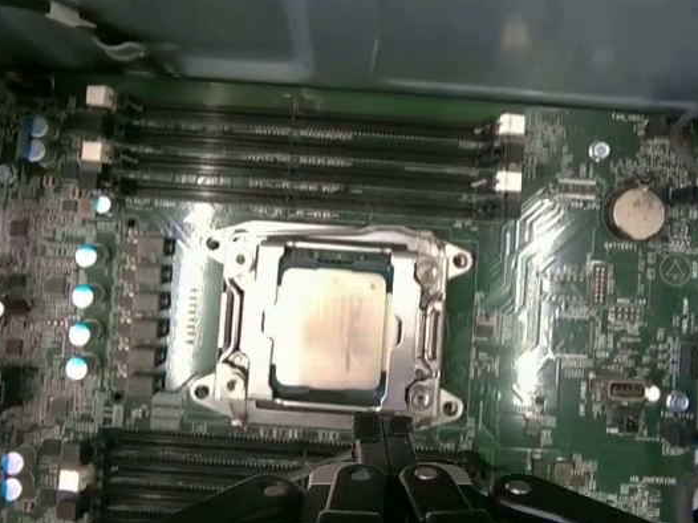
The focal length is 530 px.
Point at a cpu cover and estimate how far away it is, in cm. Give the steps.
Location: (247, 312)
Edge pixels: (322, 426), (330, 226)
Span in the image = √((330 − 322)² + (426 − 226)²) = 200 px
Physical span ≈ 7.5 cm
Depth = focal length × physical span ÷ span in the image = 530 × 7.5 ÷ 200 = 19.9 cm
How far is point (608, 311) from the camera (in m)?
0.201
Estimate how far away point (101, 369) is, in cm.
19.7
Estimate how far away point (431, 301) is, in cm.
19.5
